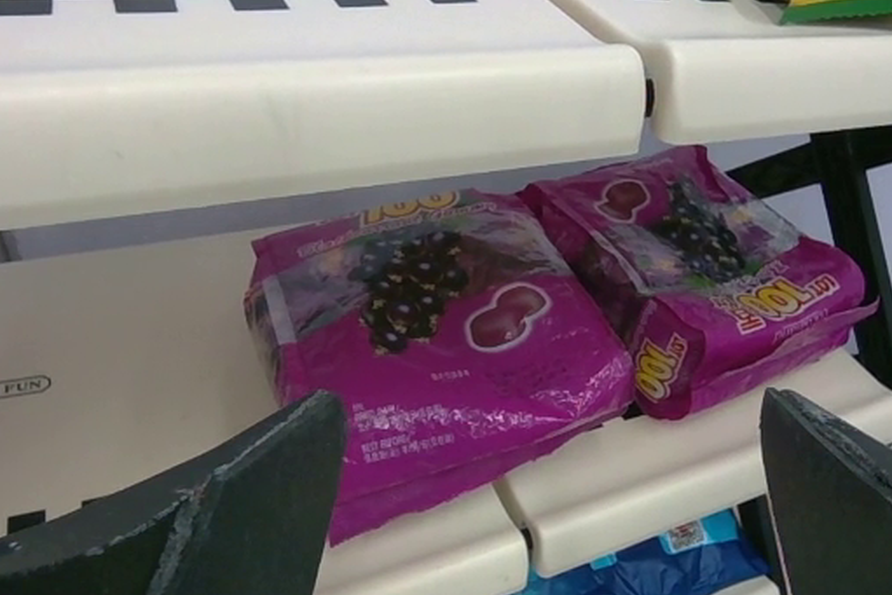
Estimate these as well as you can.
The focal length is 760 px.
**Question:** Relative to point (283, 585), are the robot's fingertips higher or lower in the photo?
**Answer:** Higher.

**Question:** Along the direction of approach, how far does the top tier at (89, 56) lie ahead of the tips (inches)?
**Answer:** Around 1.9 in.

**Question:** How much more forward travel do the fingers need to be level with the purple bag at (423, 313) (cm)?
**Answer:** Around 11.7 cm.

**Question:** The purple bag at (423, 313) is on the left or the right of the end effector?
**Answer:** Left.

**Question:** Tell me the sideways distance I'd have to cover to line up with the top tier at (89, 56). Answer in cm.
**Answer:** 8.9 cm to the left.

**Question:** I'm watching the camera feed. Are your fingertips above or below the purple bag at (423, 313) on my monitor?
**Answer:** Below.

